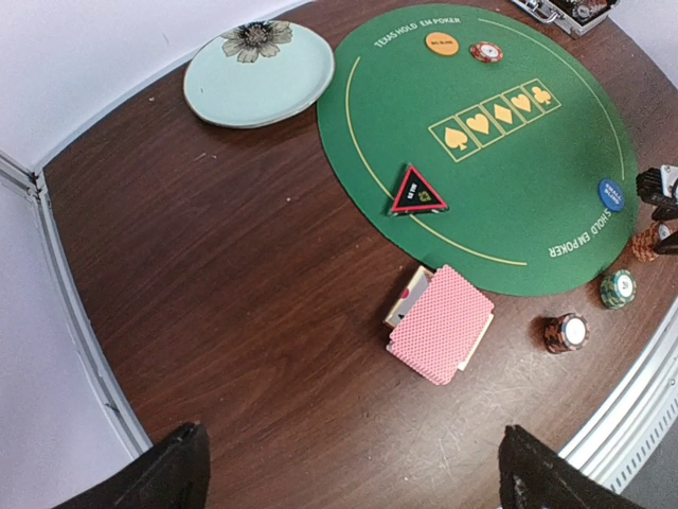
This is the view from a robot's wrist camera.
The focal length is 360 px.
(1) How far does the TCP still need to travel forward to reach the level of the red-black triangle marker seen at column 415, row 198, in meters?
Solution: Estimated 0.303 m.
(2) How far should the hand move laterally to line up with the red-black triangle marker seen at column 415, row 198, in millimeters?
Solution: It comes to 67 mm right.
